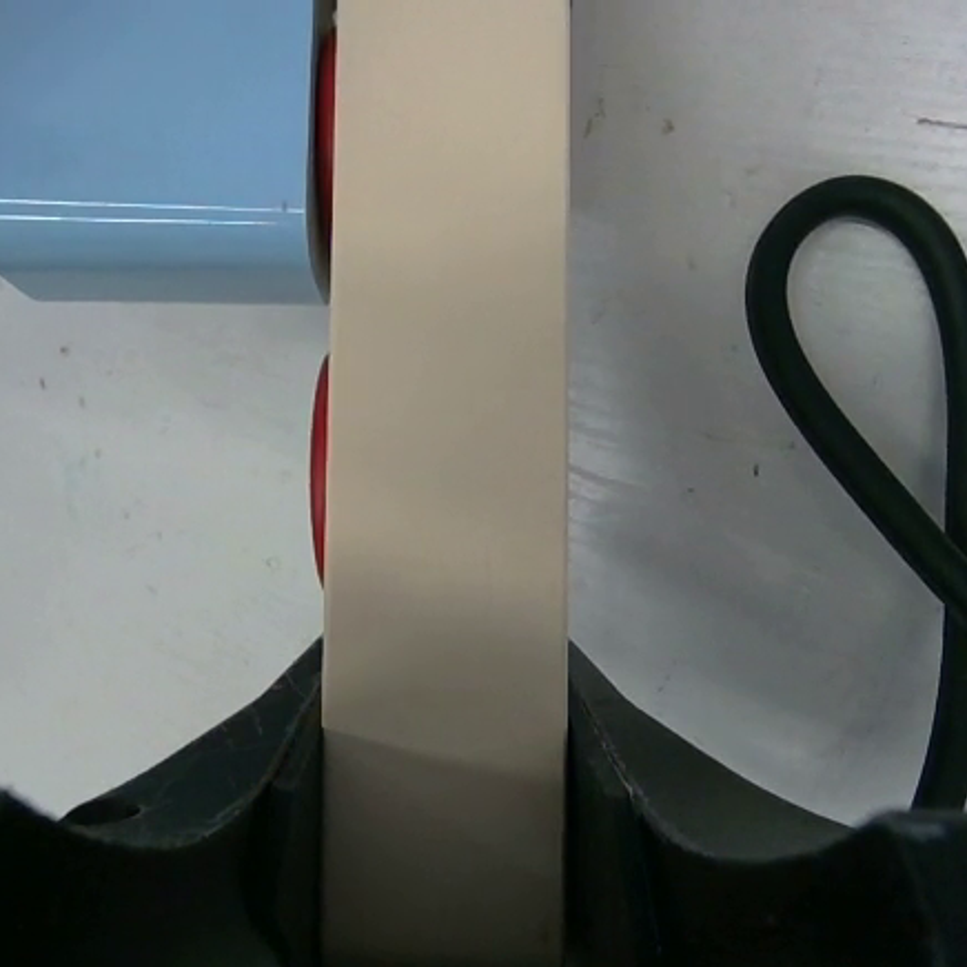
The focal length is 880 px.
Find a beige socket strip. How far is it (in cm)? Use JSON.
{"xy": [446, 482], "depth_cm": 10.0}
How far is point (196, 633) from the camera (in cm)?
25.8
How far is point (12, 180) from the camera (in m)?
0.104
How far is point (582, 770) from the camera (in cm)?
9.7
